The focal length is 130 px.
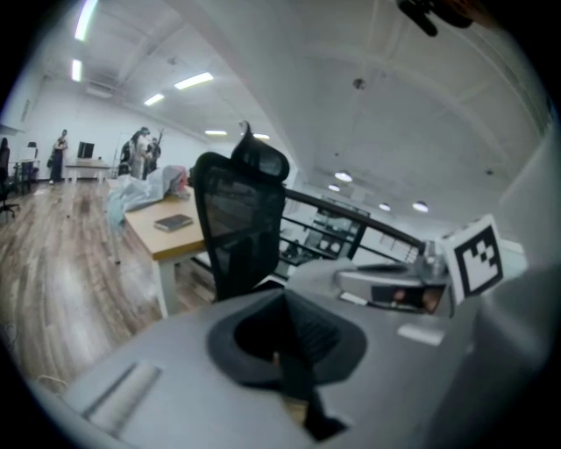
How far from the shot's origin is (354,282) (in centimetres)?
13.6

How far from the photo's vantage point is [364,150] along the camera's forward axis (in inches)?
124.65

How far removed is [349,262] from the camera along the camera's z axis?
169 millimetres

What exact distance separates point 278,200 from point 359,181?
5575mm

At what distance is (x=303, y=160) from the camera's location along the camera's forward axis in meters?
4.165

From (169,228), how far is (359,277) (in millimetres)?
481

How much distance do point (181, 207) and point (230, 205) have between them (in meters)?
0.405

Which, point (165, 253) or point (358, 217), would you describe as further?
point (358, 217)

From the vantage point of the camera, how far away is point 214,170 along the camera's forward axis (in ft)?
1.014

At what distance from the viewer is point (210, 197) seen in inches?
12.37

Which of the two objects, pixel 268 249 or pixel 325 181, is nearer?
pixel 268 249

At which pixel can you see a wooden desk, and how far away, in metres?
[166, 232], 0.322 metres

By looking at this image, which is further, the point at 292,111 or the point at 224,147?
the point at 224,147

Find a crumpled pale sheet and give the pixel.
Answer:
(139, 188)

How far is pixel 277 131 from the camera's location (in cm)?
233.9

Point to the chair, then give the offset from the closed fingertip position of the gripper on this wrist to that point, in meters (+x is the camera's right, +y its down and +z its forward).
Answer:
(237, 218), offset (-0.151, -0.073, 0.311)

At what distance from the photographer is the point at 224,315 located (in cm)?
5.9

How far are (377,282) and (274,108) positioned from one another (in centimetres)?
240.3

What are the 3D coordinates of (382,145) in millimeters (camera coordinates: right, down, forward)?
(2618, -2063, 2610)

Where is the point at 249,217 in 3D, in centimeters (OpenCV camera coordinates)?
(-11.7, -2.8, 47.6)
